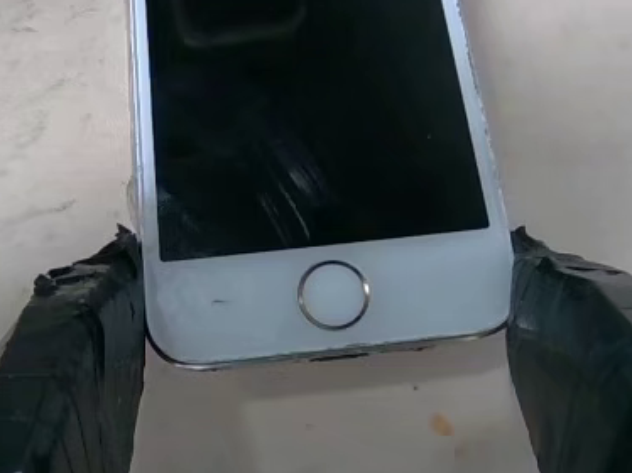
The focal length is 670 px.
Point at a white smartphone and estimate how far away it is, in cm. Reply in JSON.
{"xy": [323, 212], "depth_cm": 10.1}
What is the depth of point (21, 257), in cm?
11.8
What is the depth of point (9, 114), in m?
0.12
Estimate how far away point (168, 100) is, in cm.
10.8
